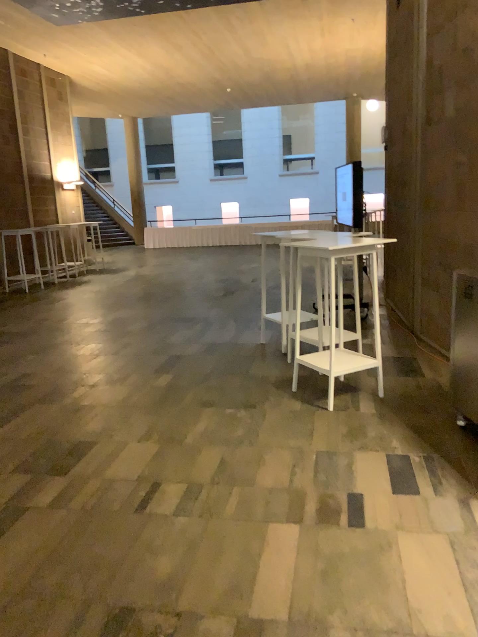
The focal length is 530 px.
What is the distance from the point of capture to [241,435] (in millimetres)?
3465

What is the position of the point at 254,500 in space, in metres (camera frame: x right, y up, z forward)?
(0.08, -0.97, 2.71)

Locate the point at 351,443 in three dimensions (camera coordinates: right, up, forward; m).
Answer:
(0.70, -0.82, 3.29)

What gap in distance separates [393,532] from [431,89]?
390 cm

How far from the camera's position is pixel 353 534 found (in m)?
2.38

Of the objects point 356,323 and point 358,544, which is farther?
point 356,323

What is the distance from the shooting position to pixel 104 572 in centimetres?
221

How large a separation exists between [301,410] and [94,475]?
1521mm

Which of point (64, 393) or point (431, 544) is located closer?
point (431, 544)

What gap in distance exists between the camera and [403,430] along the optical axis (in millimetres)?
3412

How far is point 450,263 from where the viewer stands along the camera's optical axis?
181 inches

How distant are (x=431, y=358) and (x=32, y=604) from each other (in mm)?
3837

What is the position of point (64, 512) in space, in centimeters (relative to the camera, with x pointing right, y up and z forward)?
(-87, -101, 267)

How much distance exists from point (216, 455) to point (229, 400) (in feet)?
2.88

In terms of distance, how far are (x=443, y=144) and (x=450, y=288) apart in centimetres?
125

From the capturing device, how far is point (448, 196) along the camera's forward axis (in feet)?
14.9

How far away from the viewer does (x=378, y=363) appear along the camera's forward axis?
13.0ft

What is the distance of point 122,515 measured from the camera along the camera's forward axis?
2.63m

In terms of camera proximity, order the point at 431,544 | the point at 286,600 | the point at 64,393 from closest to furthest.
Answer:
the point at 286,600
the point at 431,544
the point at 64,393

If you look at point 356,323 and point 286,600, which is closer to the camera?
point 286,600

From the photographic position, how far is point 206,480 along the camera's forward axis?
2922 millimetres

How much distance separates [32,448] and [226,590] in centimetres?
186

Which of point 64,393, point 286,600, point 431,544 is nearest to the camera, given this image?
point 286,600
